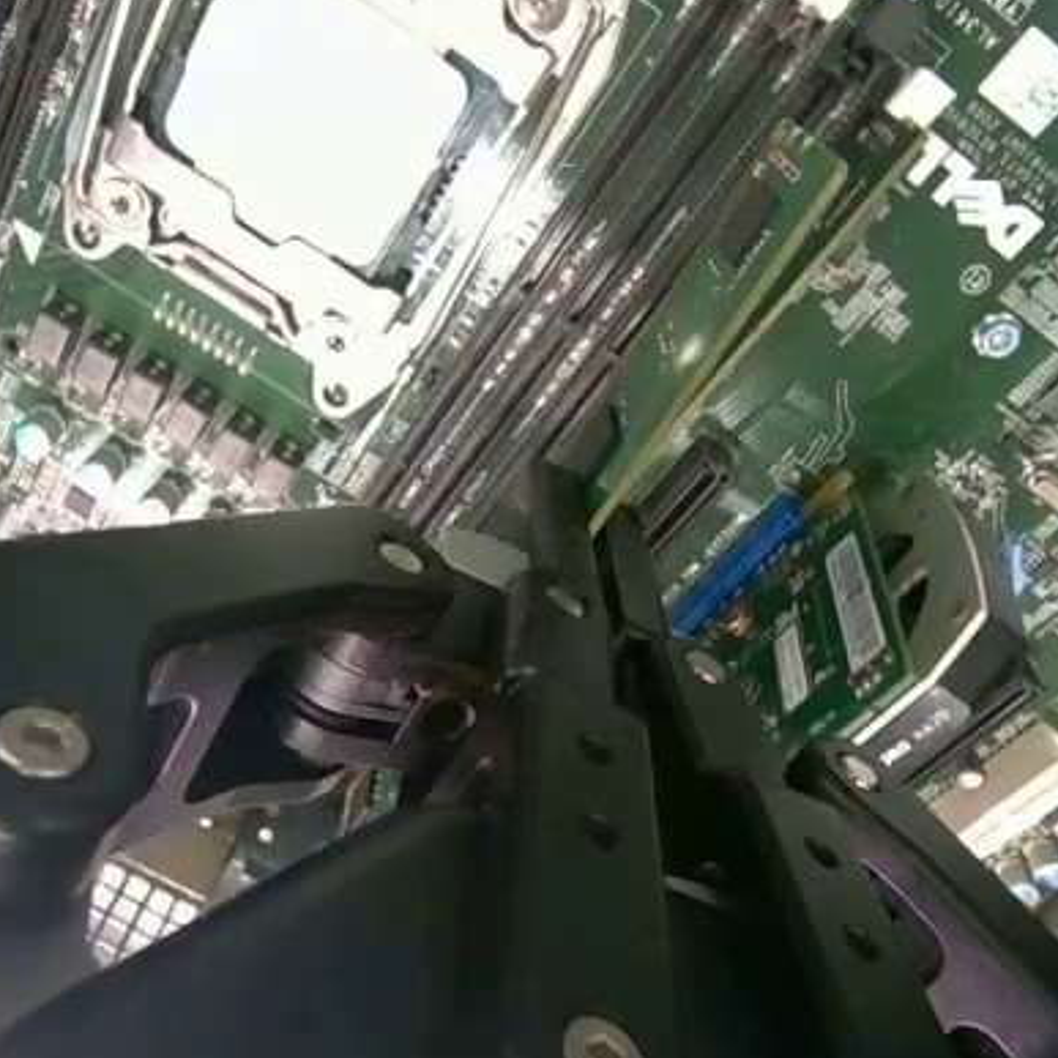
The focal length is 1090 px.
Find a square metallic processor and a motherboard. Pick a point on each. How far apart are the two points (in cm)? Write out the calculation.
Square metallic processor: pixel (313, 105), depth ≈ 18.2 cm
Motherboard: pixel (930, 274), depth ≈ 18.9 cm
Gap across the image ≈ 11.0 cm
Depth gap = 18.9 - 18.2 = 0.7 cm
Straight-line distance = √(gap across the image² + depth gap²) = √(11.0² + 0.7²) = 11.0 cm
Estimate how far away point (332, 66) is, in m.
0.178
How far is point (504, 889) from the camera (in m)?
0.077
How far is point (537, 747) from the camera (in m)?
0.092
